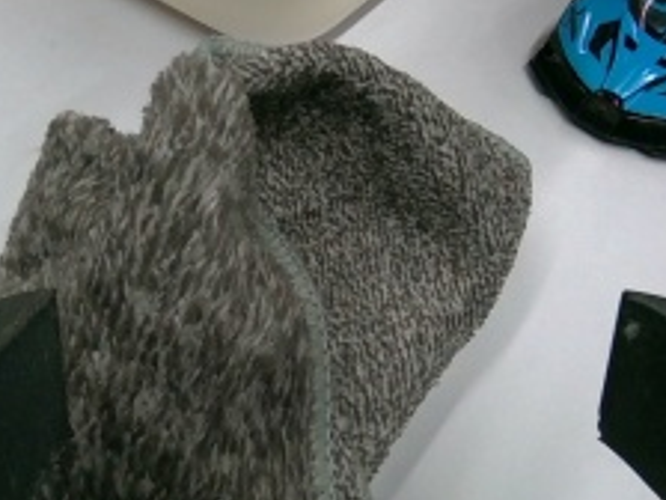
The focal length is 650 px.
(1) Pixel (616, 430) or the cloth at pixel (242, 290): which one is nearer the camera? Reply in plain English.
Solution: Out of pixel (616, 430) and the cloth at pixel (242, 290), closest to the camera is pixel (616, 430).
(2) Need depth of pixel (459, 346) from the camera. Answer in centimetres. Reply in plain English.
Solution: The camera sees pixel (459, 346) at a depth of 17.0 cm.
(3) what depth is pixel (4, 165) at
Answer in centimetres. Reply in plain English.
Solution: Pixel (4, 165) appears at a camera distance of 20.2 cm.
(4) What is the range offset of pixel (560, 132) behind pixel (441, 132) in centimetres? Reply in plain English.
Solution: The depth of pixel (560, 132) minus the depth of pixel (441, 132) comes out to 6.8 cm.
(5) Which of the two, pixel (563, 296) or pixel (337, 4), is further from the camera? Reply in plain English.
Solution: Of pixel (563, 296) and pixel (337, 4), the more remote from the camera is pixel (337, 4).
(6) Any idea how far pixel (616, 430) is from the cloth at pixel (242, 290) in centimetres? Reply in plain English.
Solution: The straight-line distance between pixel (616, 430) and the cloth at pixel (242, 290) is 6.6 cm.
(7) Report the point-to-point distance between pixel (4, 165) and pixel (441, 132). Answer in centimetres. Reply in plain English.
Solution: Taking depth into account, pixel (4, 165) and pixel (441, 132) are 13.9 cm apart.
